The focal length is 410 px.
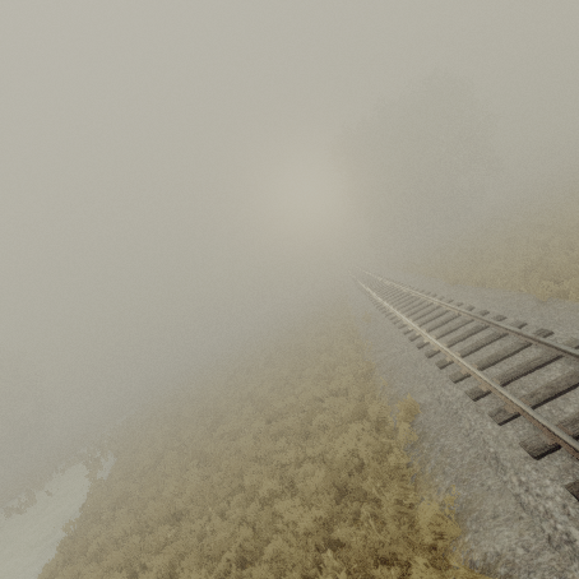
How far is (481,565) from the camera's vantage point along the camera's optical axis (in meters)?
5.45

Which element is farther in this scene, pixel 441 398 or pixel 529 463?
pixel 441 398

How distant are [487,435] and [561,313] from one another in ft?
17.2

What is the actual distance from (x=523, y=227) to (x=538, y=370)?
809 inches

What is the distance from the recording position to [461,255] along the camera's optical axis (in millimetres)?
26440

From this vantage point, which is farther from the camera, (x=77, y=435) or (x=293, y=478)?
(x=77, y=435)

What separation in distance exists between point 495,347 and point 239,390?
1614cm

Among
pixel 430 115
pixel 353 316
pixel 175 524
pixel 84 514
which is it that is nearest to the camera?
pixel 175 524

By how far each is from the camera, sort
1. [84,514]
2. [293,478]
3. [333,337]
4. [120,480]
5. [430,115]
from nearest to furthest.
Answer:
[293,478] < [84,514] < [120,480] < [333,337] < [430,115]

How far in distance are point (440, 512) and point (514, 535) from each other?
955 mm

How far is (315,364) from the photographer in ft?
67.5

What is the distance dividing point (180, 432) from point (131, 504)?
6170 millimetres

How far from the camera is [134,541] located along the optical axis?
11.9 meters

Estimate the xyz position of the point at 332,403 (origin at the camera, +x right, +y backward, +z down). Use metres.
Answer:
(1.36, -13.62, 3.61)

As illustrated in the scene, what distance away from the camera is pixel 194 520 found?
1161cm

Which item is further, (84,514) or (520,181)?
(520,181)

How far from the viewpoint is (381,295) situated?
92.0 feet

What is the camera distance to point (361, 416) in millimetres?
11764
